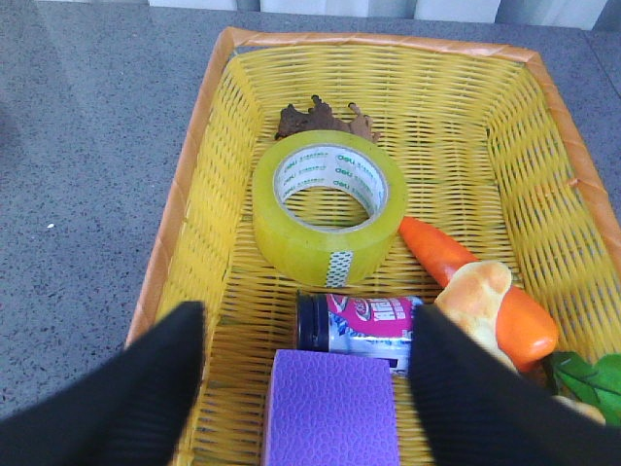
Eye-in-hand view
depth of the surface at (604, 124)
47.3 cm

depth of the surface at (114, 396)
7.3 cm

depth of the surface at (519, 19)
57.3 cm

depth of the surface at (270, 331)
32.4 cm

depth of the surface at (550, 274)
33.7 cm

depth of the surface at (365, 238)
31.1 cm

